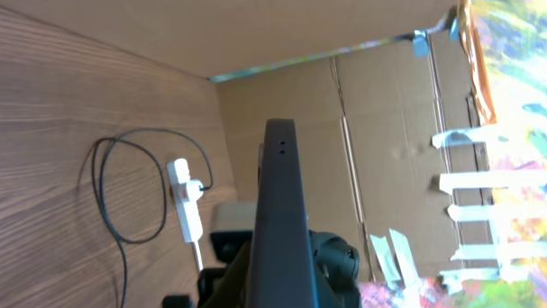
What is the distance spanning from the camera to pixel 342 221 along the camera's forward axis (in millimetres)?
1033

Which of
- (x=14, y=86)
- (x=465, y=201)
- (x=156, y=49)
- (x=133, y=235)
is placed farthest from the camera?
(x=465, y=201)

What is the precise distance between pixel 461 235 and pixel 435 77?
534 millimetres

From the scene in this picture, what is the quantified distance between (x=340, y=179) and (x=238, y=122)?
422 mm

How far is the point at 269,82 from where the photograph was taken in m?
1.054

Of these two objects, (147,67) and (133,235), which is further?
(147,67)

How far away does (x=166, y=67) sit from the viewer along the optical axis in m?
0.788

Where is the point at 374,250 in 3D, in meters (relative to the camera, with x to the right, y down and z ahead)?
(0.355, 0.340, 1.018)

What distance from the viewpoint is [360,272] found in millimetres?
1036

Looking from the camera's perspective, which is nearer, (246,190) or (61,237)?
(61,237)

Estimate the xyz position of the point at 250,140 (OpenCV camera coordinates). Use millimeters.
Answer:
(-82, -52, 1082)

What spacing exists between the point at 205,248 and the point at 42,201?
1.542 ft

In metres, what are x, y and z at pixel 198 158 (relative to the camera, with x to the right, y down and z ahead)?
(-0.220, 0.015, 0.872)

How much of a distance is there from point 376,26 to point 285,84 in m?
0.358

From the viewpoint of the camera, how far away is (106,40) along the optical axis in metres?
0.571

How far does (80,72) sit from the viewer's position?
512 mm

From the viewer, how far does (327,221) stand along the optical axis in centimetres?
104.3

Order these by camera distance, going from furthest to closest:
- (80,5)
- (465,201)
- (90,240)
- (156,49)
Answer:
(465,201) > (156,49) > (90,240) > (80,5)

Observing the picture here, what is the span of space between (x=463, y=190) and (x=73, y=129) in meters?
1.075

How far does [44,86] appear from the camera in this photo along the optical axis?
1.458 feet

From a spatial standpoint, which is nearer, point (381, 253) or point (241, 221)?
point (241, 221)

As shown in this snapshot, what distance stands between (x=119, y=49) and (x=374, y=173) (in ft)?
2.707

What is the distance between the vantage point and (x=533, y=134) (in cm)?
89.2
